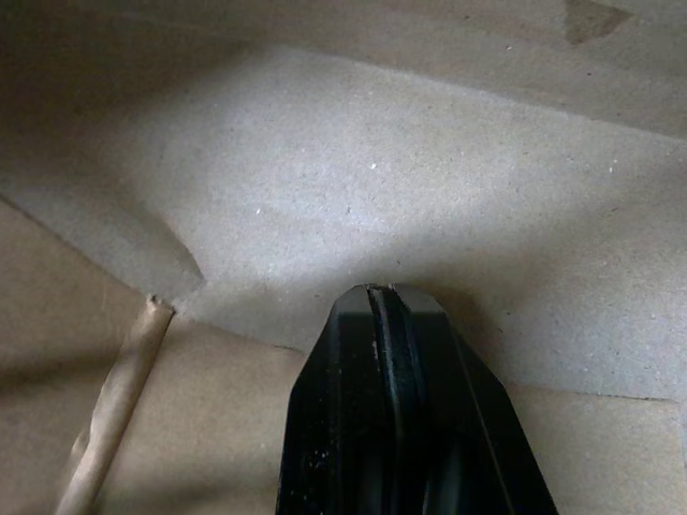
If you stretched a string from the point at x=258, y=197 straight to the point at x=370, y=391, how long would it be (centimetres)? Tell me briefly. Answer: About 6 cm apart.
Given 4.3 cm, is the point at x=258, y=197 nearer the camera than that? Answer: no
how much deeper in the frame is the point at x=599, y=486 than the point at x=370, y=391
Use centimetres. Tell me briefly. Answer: 3 cm.
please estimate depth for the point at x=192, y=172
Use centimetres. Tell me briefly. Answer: 10 cm from the camera.
